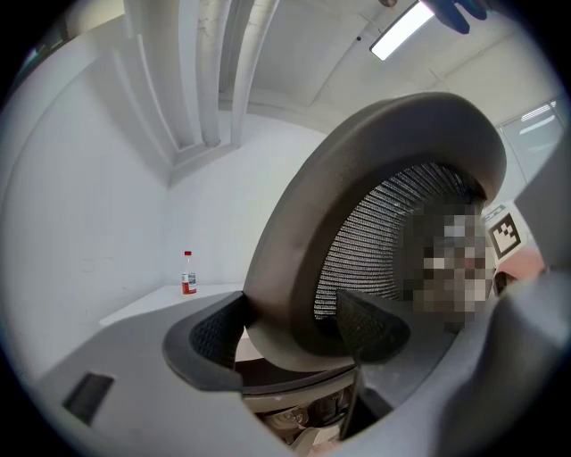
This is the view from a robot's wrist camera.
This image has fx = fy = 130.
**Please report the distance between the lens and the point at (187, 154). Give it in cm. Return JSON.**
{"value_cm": 90.6}

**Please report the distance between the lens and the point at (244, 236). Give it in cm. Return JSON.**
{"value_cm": 96.6}

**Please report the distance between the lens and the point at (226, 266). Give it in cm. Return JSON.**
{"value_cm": 87.9}

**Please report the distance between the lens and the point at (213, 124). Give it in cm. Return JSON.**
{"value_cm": 77.8}

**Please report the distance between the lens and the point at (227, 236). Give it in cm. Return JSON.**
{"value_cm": 92.3}

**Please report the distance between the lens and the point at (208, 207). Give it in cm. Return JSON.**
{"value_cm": 90.7}

